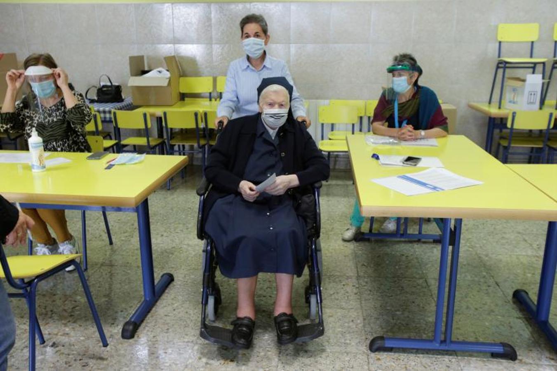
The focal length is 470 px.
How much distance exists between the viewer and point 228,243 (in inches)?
82.3

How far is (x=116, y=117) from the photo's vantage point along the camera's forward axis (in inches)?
175

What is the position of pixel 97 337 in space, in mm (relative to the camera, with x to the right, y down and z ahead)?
(-880, 739, 2295)

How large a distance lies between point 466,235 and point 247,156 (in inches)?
76.7

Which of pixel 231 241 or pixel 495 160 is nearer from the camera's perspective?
pixel 231 241

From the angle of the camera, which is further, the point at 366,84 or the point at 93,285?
the point at 366,84

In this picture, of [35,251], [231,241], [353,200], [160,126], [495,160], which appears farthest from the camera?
[160,126]

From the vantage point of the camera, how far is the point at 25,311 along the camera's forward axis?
2.52m

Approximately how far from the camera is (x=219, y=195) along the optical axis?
2330 mm

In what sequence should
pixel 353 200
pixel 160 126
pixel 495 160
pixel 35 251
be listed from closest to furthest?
pixel 495 160, pixel 35 251, pixel 353 200, pixel 160 126

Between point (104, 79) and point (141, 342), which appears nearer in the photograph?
point (141, 342)

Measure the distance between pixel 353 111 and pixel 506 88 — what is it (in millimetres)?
1632

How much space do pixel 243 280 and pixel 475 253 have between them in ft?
5.89

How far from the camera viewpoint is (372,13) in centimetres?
502

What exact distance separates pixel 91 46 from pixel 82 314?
392 centimetres

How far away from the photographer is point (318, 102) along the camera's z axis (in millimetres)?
5309

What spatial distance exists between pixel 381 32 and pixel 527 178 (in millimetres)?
3323

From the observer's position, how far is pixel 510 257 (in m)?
3.13

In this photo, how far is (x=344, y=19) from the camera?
5082 millimetres

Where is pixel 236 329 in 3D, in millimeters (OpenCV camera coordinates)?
(-191, 649, 2121)

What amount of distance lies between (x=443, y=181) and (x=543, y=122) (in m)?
2.90

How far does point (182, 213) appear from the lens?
12.9 feet

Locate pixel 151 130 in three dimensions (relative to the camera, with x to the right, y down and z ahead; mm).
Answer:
(-1516, -659, 5656)
